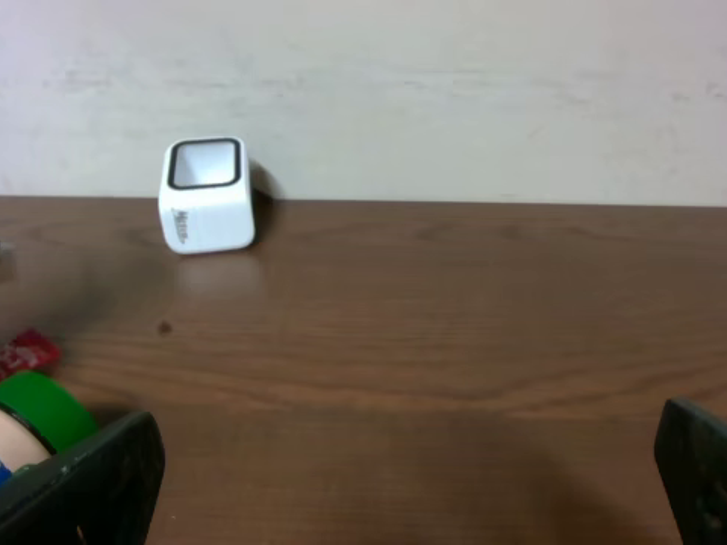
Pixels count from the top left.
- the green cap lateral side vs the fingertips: left
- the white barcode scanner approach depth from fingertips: 38.4 cm
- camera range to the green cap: 24.3 cm
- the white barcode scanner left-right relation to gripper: left
